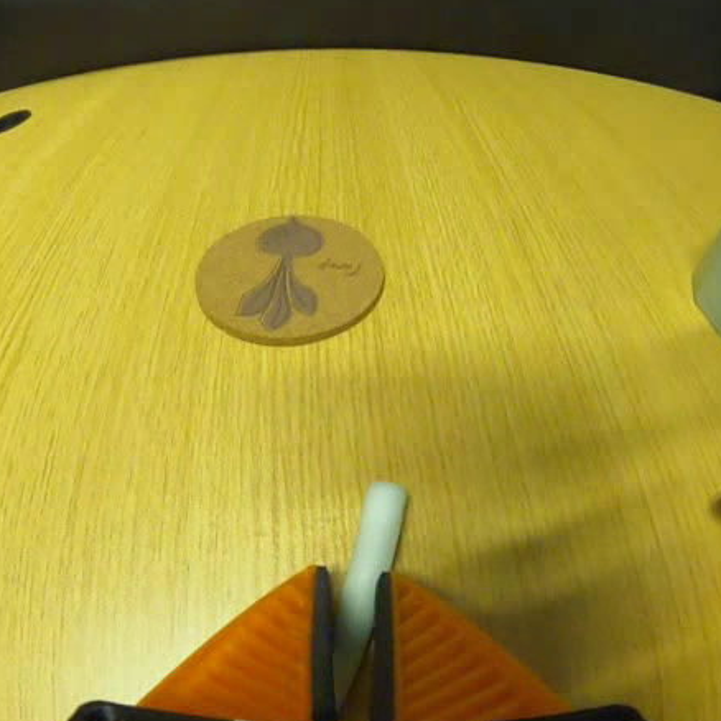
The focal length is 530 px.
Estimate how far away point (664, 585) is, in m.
0.142
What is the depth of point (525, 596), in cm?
14.2
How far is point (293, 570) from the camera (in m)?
0.146
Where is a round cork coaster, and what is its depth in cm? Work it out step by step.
Position in the image: (290, 275)
Opposite edges: (196, 280), (382, 280)
Span in the image = 382 − 196 = 186 px
True span ≈ 7.9 cm
Distance from the camera = focal length × true span ÷ span in the image = 530 × 7.9 ÷ 186 = 22.5 cm
